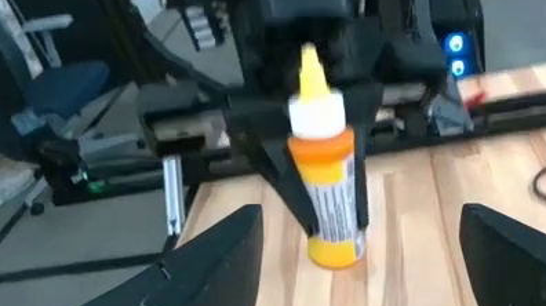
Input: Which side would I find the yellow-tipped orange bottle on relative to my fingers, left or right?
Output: left
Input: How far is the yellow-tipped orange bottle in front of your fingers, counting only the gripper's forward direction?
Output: about 0.109 meters
